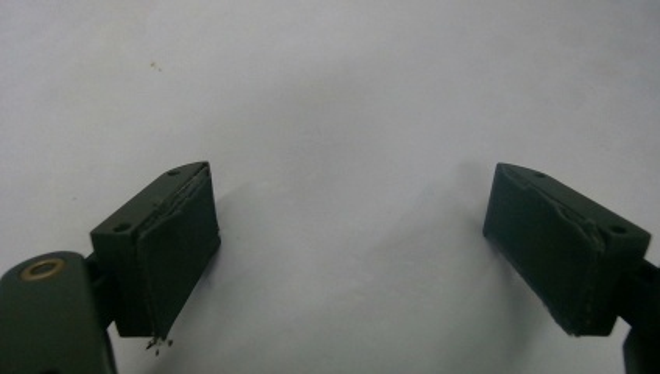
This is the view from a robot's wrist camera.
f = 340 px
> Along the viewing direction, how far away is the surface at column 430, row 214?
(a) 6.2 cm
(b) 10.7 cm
b
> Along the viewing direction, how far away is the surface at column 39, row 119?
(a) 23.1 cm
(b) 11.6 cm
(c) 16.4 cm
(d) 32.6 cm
b
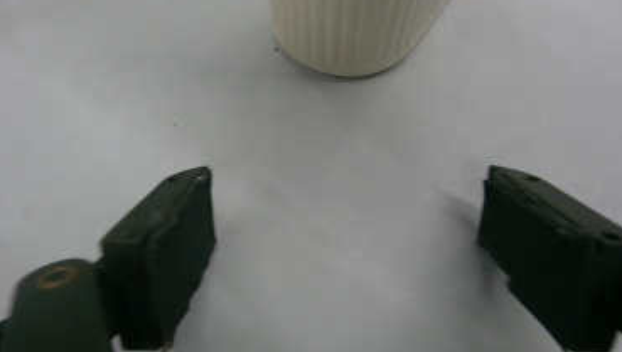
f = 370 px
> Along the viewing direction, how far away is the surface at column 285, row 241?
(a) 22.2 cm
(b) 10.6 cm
b
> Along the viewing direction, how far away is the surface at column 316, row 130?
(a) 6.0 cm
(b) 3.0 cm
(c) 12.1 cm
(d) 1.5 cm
c
